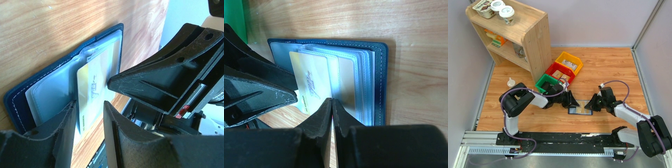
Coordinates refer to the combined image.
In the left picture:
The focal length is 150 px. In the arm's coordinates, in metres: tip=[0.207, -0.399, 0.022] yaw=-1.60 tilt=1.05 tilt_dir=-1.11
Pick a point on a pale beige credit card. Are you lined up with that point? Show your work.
Pale beige credit card: pixel (93, 87)
Going straight down, the gripper lands at: (83, 101)
Offset right in the picture ≈ 0.017 m
Offset up in the picture ≈ 0.009 m
Picture right, in the arm's axes = (cos(yaw), sin(yaw)) = (cos(-1.60), sin(-1.60)) = (-0.029, -1.000)
Picture up, in the arm's axes = (-sin(yaw), cos(yaw)) = (1.000, -0.029)
Move = offset right * picture right + offset up * picture up = 0.017 * (-0.029, -1.000) + 0.009 * (1.000, -0.029) = (0.009, -0.017) m
Goal = tip + move = (0.207, -0.399) + (0.009, -0.017) = (0.216, -0.416) m
Distance to move = sqrt(0.009^2 + (-0.017)^2) = 0.019 m
Lined up (within 0.02 m)? 0.019 < 0.02, so yes
